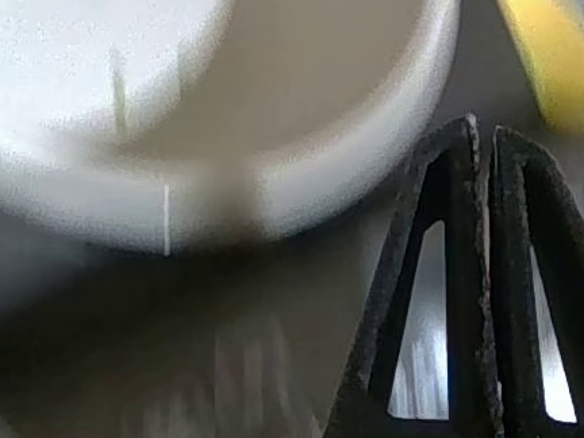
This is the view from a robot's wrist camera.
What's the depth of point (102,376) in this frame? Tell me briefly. Depth: 25.0 centimetres.
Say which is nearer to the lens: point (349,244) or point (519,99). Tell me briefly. Looks like point (349,244).
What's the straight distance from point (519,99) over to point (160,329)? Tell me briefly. Just about 16.8 centimetres.
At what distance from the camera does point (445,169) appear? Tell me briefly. Estimated at 11.6 centimetres.
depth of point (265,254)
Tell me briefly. Around 27.6 centimetres.
